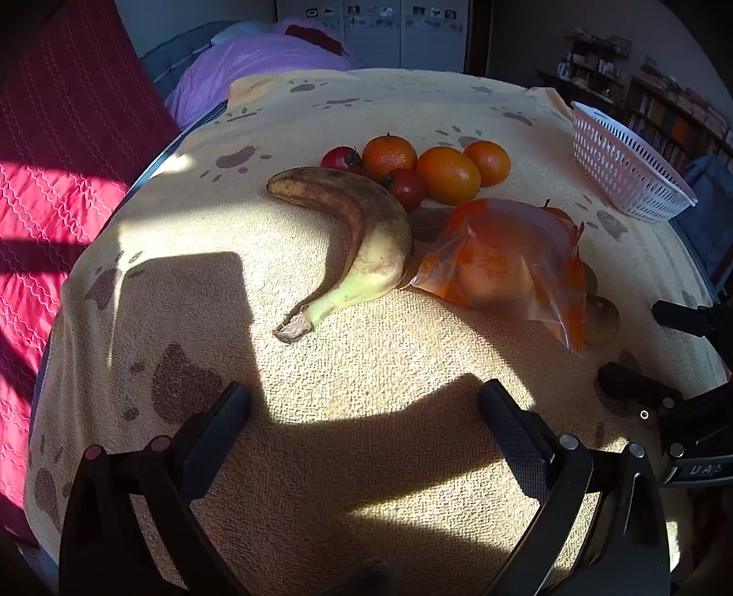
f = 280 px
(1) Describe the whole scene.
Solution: A banana, some orange citrus fruits, small red round items and a clear plastic bag with orange contents lie on a beige cloth with brown paw prints. A perforated basket stands near the right edge, and black gripper fingers reach in from the bottom and right. Behind are a purple cover, shelves of books and a red quilted fabric on the left, with strong sunlight and shadows across the cloth.
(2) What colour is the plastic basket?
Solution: White
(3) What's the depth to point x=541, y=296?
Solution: About 0.092 m.
